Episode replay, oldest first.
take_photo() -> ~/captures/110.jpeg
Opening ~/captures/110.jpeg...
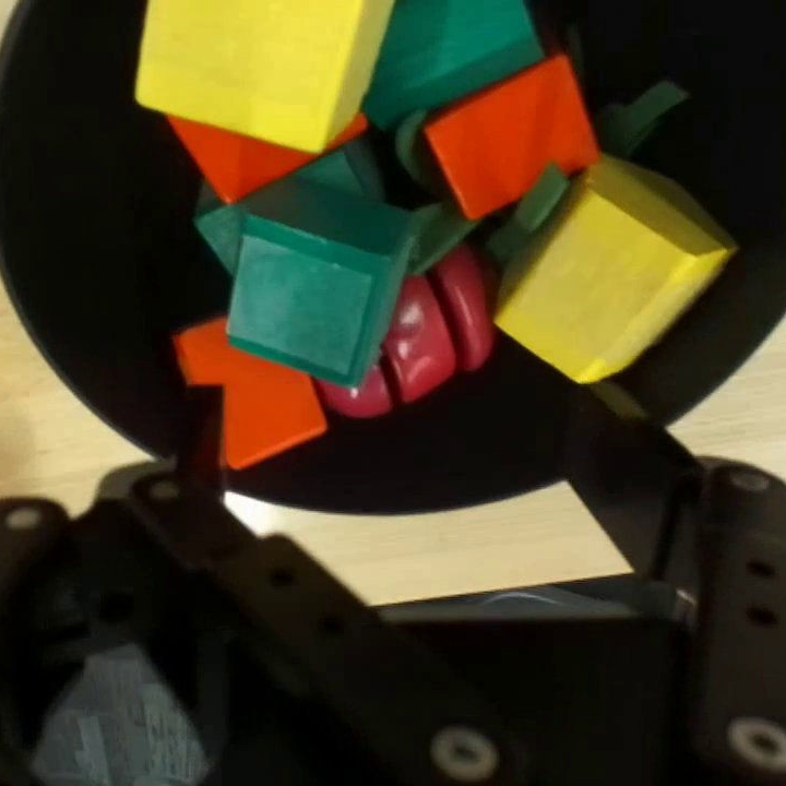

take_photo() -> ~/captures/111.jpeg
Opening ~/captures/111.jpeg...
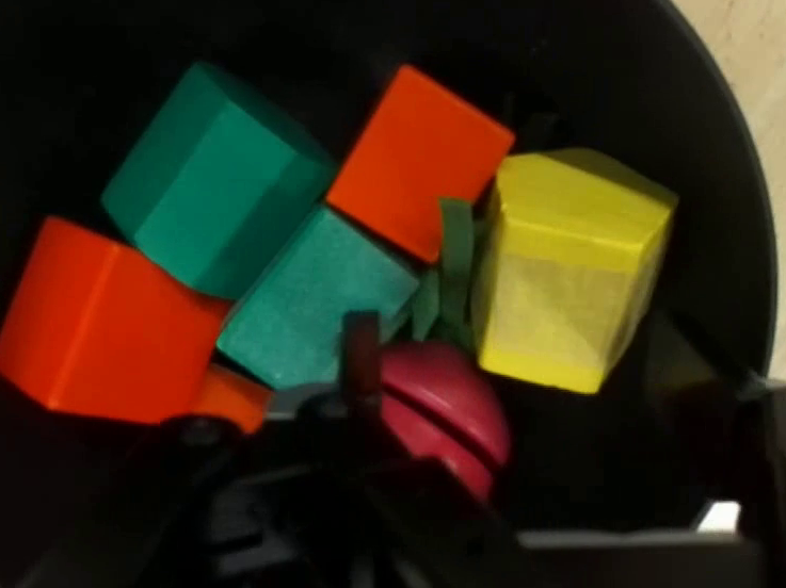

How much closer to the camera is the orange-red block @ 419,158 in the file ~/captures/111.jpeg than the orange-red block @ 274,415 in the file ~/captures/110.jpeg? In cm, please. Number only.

3.8

